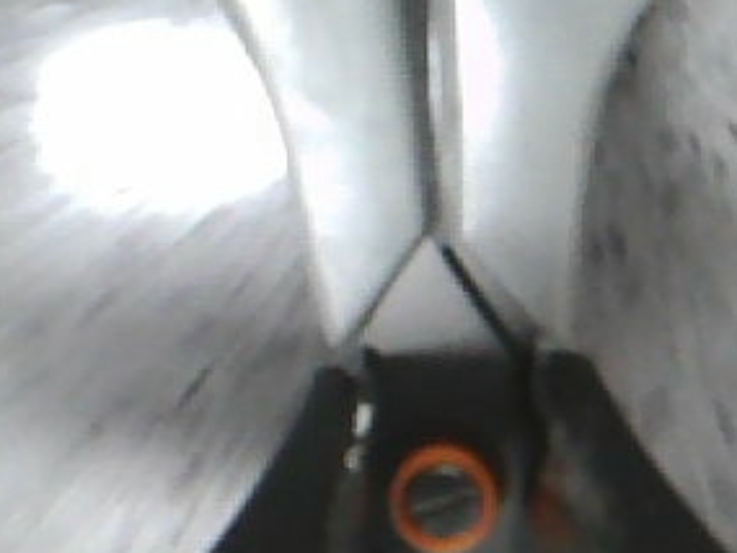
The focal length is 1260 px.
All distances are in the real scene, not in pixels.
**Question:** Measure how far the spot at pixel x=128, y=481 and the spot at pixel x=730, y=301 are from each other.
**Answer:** 7.7cm.

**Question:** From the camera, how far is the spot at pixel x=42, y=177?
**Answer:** 15.4cm.

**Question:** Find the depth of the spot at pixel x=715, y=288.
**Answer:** 14.9cm.

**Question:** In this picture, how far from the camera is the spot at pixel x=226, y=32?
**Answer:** 14.7cm.

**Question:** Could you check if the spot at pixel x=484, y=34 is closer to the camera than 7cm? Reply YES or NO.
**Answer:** NO.

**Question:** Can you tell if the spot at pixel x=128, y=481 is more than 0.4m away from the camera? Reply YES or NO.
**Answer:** NO.

